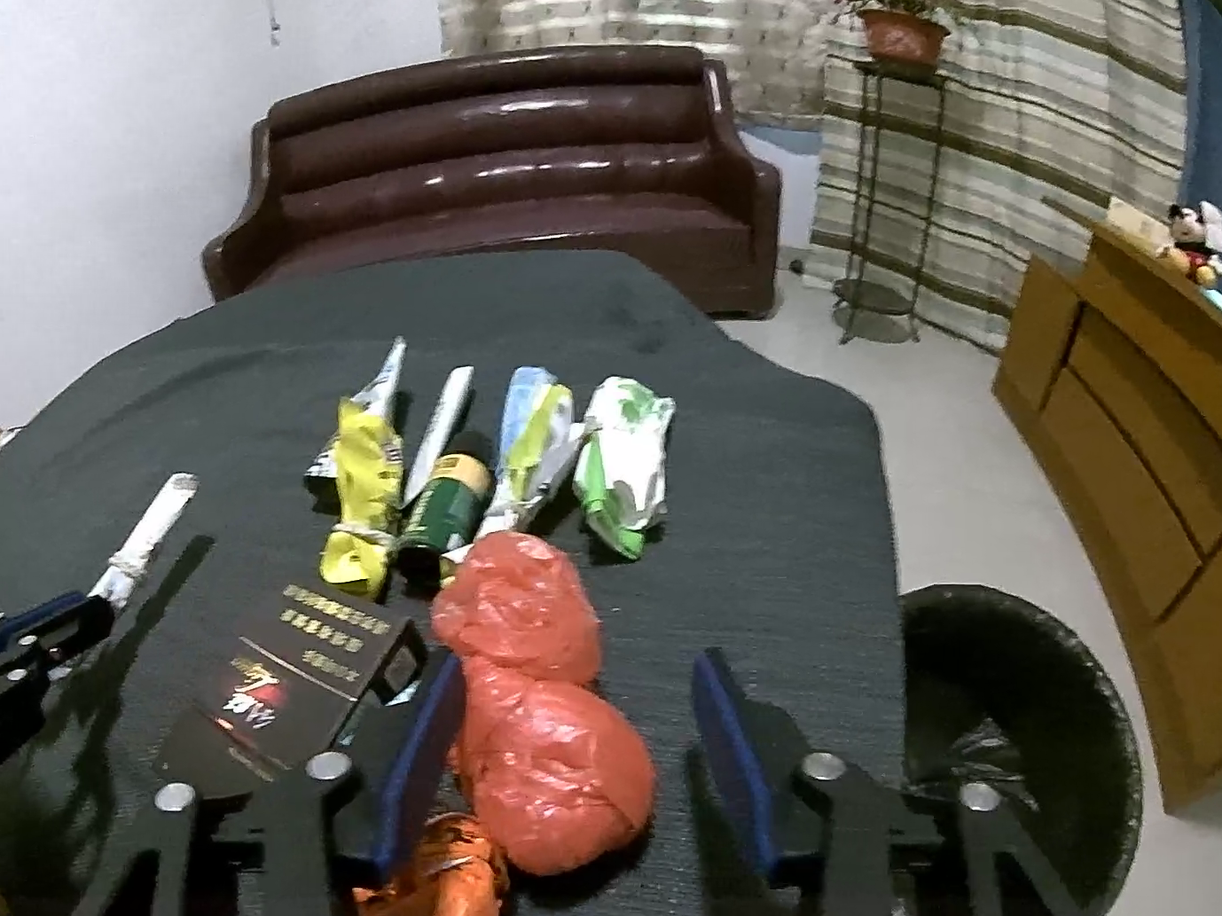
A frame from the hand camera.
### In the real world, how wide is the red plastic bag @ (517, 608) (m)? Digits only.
0.038

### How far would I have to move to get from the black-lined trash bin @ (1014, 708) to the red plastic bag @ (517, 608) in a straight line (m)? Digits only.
0.384

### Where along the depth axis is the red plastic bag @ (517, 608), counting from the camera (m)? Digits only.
0.128

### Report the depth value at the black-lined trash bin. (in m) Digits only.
0.290

